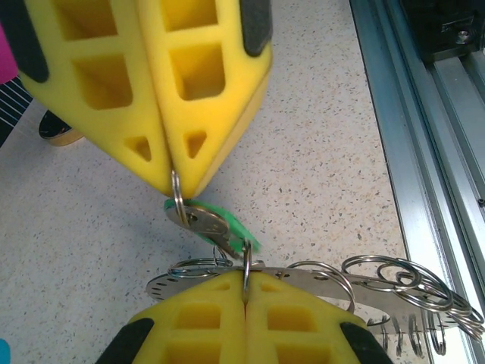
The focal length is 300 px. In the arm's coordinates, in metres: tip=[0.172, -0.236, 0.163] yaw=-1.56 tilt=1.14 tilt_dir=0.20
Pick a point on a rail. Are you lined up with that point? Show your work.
Rail: pixel (424, 152)
Going straight down, the gripper lands at: (328, 348)
Gap right in the picture ≈ 0.107 m
Gap up in the picture ≈ 0.148 m
Picture right, in the arm's axes = (cos(yaw), sin(yaw)) = (cos(-1.56), sin(-1.56)) = (0.011, -1.000)
Picture up, in the arm's axes = (-sin(yaw), cos(yaw)) = (1.000, 0.011)
Move = gap right × picture right + gap up × picture up = 0.107 × (0.011, -1.000) + 0.148 × (1.000, 0.011) = (0.149, -0.105) m
New position = tip + move = (0.172, -0.236) + (0.149, -0.105) = (0.321, -0.341) m
Length of the move = √(0.149² + (-0.105)²) = 0.182 m
Lined up (within 0.02 m)? 0.182 ≥ 0.02, so no
